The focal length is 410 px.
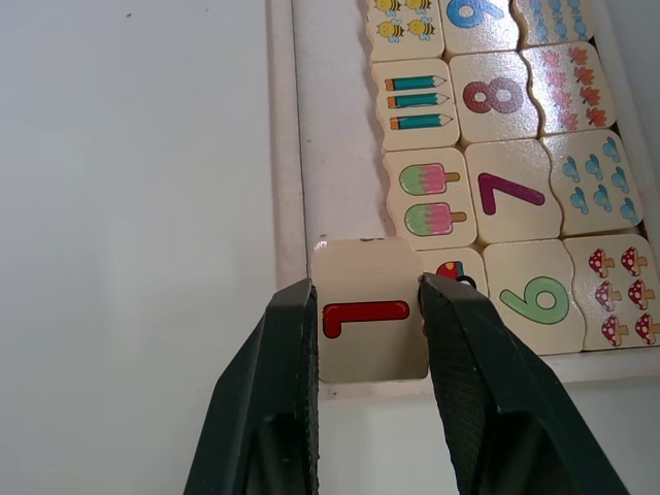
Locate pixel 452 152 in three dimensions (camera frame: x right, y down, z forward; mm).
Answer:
(42, -33, 142)

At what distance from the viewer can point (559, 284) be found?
132mm

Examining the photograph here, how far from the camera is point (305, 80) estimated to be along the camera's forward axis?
0.491 feet

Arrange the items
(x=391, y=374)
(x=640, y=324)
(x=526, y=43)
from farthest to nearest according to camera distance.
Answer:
(x=526, y=43) → (x=640, y=324) → (x=391, y=374)

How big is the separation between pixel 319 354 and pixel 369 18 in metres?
0.13

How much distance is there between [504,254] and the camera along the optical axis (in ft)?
0.44

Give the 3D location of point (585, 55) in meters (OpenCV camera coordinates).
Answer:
(0.095, -0.071, 0.151)

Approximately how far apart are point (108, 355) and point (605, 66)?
203mm

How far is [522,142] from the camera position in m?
0.14

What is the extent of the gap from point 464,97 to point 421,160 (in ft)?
0.10

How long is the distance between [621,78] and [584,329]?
0.315ft

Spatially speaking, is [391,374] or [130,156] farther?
[130,156]

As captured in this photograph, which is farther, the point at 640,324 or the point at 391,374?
the point at 640,324

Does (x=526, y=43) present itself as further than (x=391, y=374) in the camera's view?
Yes

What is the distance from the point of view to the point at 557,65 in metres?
0.15

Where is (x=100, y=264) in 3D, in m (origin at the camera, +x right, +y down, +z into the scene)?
(-0.077, 0.006, 0.135)

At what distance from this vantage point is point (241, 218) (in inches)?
5.46

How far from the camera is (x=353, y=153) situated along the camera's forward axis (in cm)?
14.3

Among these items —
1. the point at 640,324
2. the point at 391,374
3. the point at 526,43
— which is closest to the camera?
the point at 391,374

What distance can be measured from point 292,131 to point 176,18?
0.224ft

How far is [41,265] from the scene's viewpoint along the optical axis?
0.14 metres

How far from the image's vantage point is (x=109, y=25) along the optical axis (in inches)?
6.16

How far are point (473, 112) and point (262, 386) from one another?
0.406 feet
